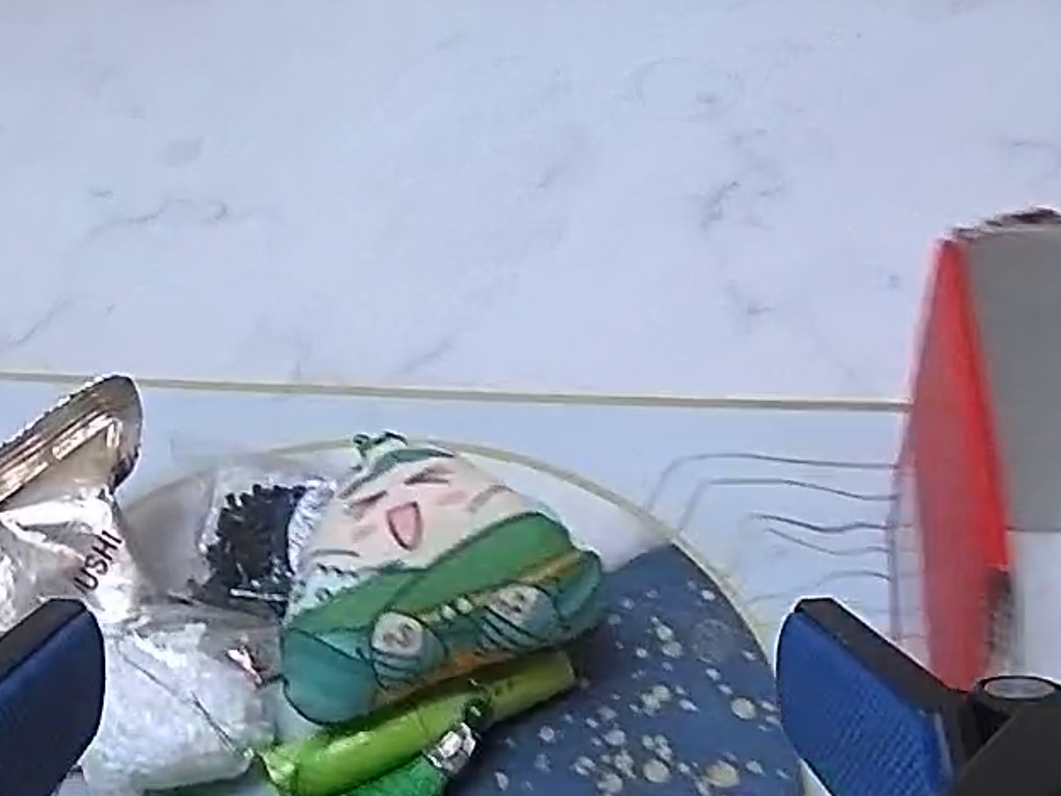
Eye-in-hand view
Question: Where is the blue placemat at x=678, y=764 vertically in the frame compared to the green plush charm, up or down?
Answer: down

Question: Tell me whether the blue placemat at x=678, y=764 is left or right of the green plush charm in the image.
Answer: right

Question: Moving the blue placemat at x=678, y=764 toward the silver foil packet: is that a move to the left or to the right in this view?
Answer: left

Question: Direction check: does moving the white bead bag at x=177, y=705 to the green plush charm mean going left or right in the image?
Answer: right

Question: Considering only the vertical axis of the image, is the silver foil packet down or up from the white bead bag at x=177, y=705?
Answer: up

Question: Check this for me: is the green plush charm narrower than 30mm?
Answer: No

